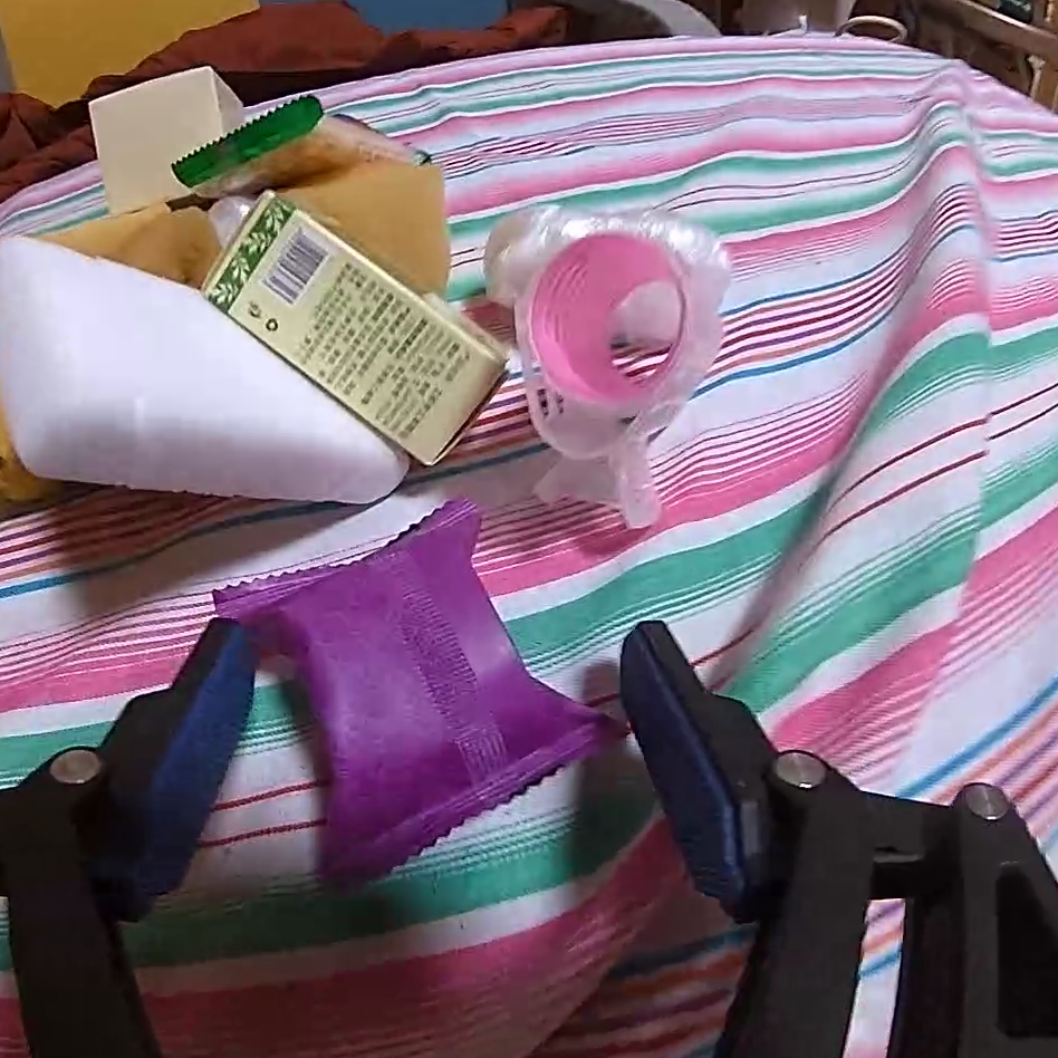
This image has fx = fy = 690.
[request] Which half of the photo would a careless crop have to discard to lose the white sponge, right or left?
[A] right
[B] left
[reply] B
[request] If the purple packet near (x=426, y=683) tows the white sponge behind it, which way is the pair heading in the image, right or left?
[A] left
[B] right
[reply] B
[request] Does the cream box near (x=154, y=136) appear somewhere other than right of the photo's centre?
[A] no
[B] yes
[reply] B
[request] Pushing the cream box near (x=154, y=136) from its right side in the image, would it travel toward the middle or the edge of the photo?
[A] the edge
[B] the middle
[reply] A
